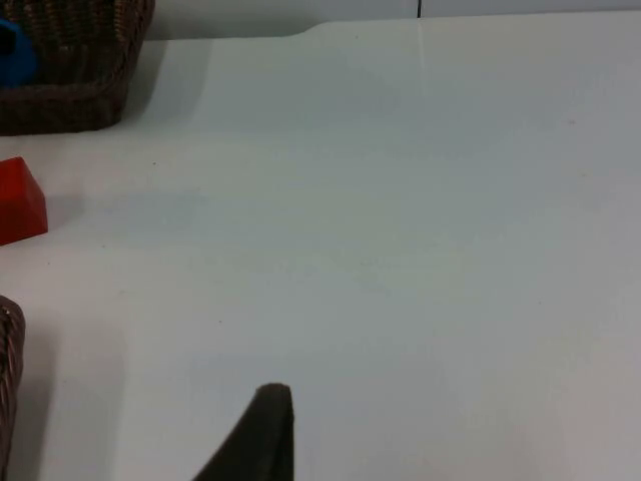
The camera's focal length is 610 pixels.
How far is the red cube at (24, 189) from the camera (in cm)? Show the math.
Real size: about 6.8 cm
Edges: (24, 159), (24, 238)
Size in the image = 238 - 159 = 79 px
Distance = focal length * real size / size in the image = 610 * 6.8 / 79 = 52.5 cm
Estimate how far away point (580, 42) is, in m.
0.68
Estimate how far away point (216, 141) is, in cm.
60.4
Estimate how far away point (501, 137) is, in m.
0.59
